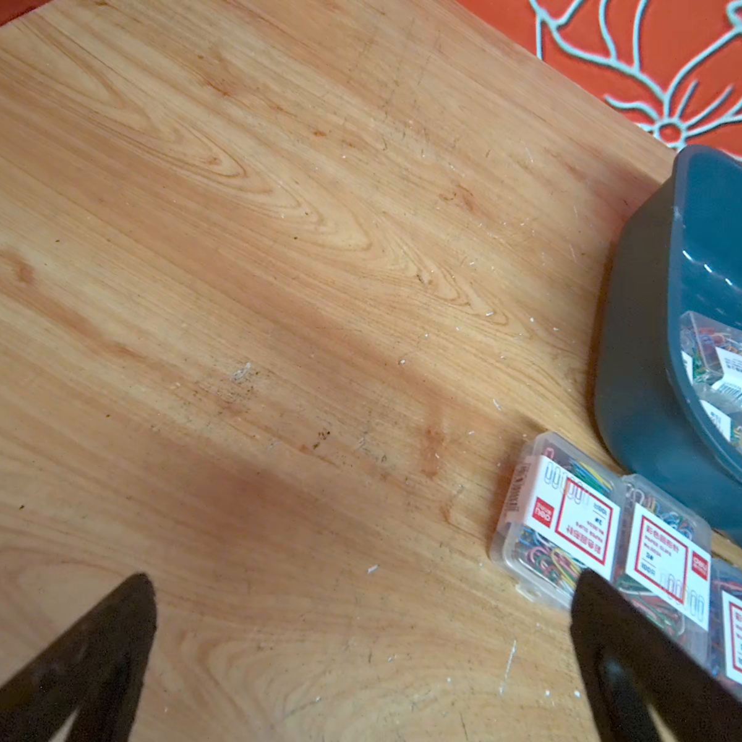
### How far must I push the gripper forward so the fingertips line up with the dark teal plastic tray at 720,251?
Approximately 278mm.

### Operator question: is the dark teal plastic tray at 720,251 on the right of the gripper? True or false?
True

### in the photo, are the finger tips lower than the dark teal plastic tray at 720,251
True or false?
True.

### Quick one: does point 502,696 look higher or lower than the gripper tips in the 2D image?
Lower.

